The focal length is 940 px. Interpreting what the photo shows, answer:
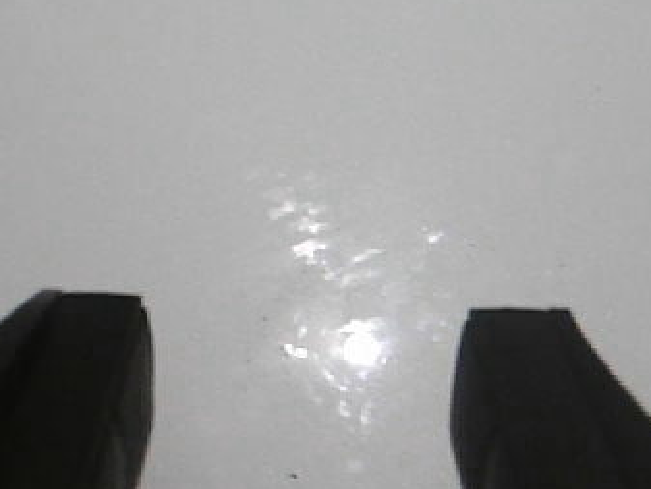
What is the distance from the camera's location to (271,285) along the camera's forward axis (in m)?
0.42

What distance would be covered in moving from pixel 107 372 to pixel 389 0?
0.46 m

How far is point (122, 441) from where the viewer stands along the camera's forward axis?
3.95 inches

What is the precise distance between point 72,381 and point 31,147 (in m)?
0.40

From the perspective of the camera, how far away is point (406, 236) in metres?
0.43

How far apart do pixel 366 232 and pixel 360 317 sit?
45mm

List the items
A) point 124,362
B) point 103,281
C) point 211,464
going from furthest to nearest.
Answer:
point 103,281 → point 211,464 → point 124,362

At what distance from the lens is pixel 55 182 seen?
45.9 centimetres

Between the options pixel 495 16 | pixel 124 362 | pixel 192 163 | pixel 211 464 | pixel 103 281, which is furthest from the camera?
pixel 495 16

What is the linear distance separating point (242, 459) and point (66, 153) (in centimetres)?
18.8

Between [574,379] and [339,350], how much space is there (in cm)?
29.9

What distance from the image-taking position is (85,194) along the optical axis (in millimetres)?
454

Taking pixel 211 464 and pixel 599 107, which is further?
pixel 599 107

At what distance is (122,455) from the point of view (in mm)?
101

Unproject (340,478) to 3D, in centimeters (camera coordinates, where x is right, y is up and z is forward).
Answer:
(0.6, -8.7, 36.7)

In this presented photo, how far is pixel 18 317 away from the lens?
0.351ft

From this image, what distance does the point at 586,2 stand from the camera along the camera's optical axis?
52.4 cm

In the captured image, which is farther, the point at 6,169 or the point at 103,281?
the point at 6,169

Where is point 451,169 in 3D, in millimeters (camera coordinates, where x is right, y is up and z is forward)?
(60, 36, 454)

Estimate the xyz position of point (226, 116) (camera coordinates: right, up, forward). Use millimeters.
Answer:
(-51, 65, 482)

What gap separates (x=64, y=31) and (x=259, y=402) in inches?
10.29

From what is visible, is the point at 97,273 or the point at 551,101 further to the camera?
the point at 551,101

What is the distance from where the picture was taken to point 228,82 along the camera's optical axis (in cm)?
49.7
